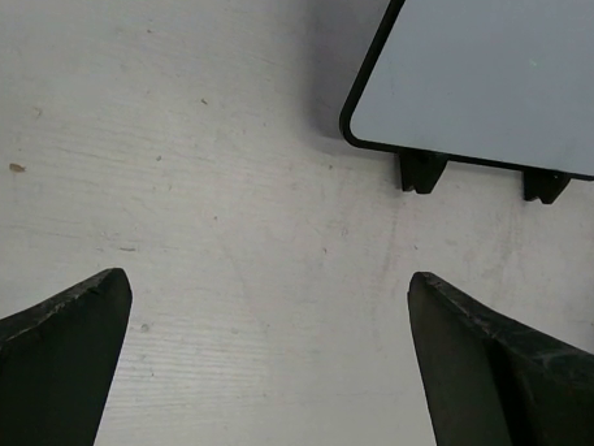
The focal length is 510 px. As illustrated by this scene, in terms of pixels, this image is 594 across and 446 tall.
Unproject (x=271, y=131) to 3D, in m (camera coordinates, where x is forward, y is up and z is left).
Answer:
(0.316, 0.056, 0.016)

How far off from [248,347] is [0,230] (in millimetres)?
152

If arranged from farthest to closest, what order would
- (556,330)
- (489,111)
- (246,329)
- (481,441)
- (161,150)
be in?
1. (556,330)
2. (489,111)
3. (246,329)
4. (161,150)
5. (481,441)

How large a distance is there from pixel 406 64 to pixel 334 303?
0.158 meters

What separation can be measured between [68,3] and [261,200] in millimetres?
149

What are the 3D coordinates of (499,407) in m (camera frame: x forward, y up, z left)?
(0.086, -0.031, -0.034)

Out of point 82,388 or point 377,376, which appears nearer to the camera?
point 82,388

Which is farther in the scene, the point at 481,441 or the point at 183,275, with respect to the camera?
the point at 183,275

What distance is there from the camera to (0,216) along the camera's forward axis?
0.242 metres

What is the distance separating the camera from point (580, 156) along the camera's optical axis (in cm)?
42.1

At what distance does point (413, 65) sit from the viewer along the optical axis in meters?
0.299

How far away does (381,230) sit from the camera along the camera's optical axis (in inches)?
14.28

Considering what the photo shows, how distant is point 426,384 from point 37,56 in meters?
0.236

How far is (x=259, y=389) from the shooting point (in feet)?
1.032

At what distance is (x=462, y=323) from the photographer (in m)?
0.104

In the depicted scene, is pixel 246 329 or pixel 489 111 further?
pixel 489 111

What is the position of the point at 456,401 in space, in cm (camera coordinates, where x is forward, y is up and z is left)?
(10.8, -3.8, -3.4)

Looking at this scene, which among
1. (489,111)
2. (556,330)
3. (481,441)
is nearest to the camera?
(481,441)

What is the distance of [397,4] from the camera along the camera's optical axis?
27.0 cm

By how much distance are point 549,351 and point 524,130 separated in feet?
1.071

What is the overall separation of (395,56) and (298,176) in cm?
9.3

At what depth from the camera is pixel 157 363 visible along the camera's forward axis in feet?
0.925

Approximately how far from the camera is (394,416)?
1.220 ft
